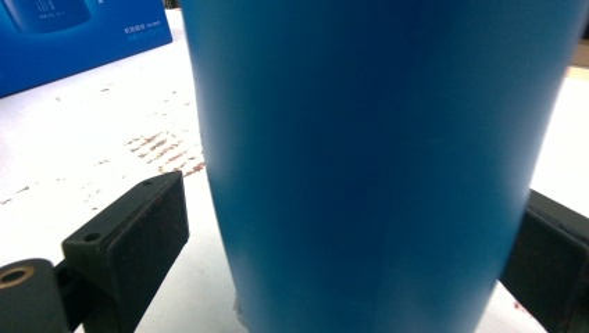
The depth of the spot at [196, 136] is 216 mm.
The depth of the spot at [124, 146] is 212 mm.
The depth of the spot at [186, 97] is 268 mm.
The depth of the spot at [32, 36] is 294 mm.
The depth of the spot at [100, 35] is 338 mm.
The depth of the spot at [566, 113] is 210 mm.
